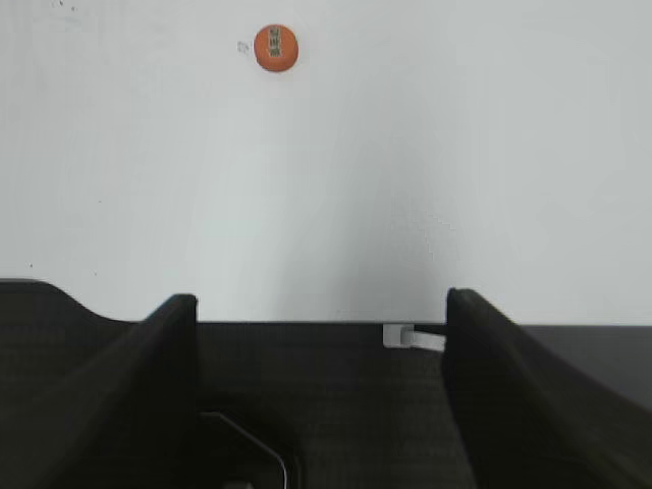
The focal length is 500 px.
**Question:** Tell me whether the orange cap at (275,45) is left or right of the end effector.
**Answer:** left

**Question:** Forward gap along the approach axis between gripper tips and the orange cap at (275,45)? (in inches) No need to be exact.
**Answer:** About 10 in, forward only.

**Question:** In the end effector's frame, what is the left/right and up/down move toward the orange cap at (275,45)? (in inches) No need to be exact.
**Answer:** Move 1 in to the left and 2 in up.

